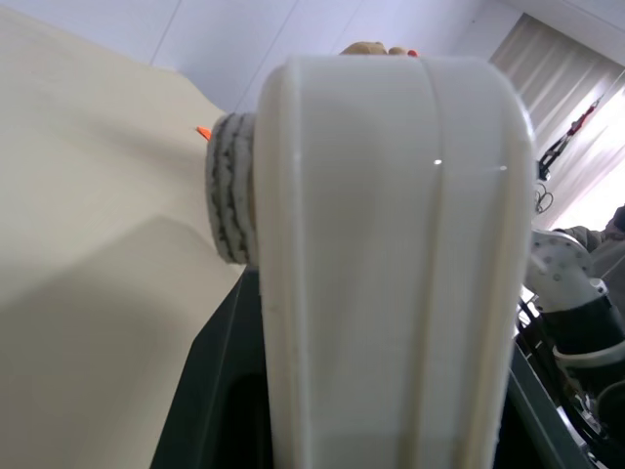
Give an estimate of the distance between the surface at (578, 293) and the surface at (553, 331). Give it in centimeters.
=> Around 4.2 cm.
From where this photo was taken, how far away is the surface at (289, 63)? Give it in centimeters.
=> Close to 6.0 cm.
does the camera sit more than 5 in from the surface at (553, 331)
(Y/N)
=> Y
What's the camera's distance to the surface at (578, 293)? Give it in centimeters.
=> 30.5 cm from the camera.
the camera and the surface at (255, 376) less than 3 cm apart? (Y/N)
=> N
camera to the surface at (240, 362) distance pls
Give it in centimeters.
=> 6.2 cm, roughly.
